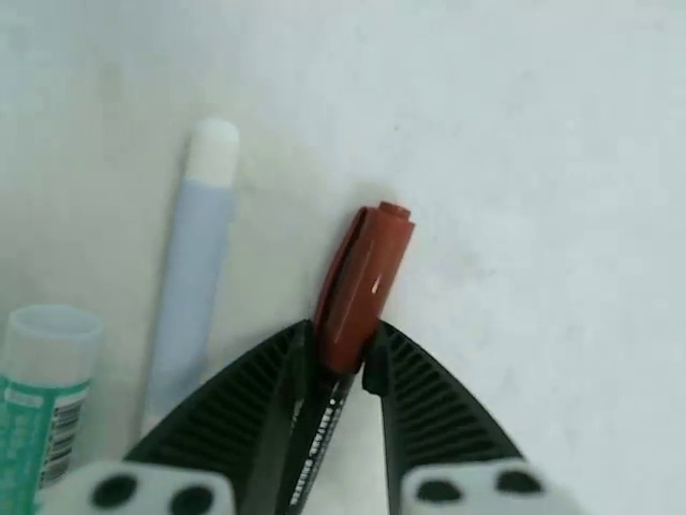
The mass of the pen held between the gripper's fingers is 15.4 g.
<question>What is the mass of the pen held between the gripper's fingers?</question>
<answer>15.4 g.</answer>
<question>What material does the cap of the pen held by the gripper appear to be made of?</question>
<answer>The cap appears to be made of plastic.</answer>
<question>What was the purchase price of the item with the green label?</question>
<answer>The price of that item cannot be determined from the photo.</answer>
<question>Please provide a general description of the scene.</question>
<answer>A gripper with two dark fingers is holding a black pen with a reddish-brown cap above a pale surface. To the left lie a slender pale blue-grey object with a white end and, at the lower left, a cylindrical item with a green label and a whitish cap.</answer>
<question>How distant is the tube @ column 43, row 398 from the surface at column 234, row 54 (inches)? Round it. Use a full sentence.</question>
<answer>From the surface at column 234, row 54 to the tube @ column 43, row 398 it is 4 in.</answer>
